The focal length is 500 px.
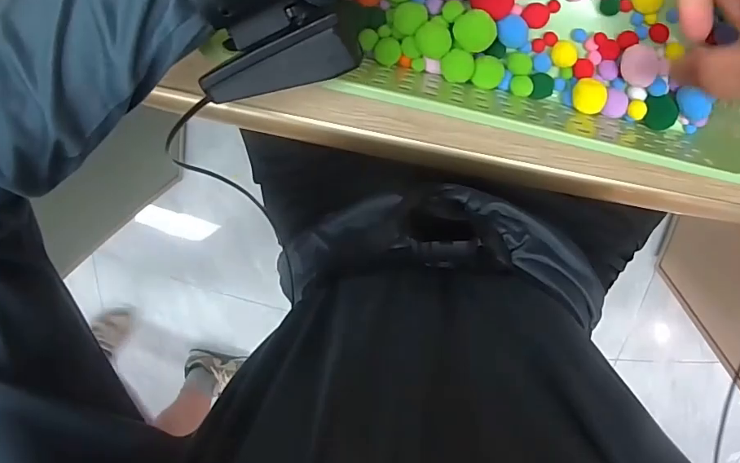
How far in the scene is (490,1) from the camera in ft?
0.873

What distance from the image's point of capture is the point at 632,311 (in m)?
1.210

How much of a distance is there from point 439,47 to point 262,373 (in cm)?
24.2

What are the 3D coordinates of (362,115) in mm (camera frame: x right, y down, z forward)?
(-6, -78, 336)

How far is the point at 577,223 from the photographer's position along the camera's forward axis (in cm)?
49.9

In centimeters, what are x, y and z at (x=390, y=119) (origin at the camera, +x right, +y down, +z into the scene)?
(1.3, -7.6, 33.7)

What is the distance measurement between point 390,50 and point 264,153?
13.39 inches

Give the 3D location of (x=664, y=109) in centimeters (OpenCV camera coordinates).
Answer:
(18.8, -7.6, 27.5)

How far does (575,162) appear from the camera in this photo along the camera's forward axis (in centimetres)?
32.4

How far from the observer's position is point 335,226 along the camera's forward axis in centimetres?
51.5

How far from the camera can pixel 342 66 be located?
20.6cm

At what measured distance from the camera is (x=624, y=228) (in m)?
0.529

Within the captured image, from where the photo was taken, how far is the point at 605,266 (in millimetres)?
534

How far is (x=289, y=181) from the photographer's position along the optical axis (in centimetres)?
61.1
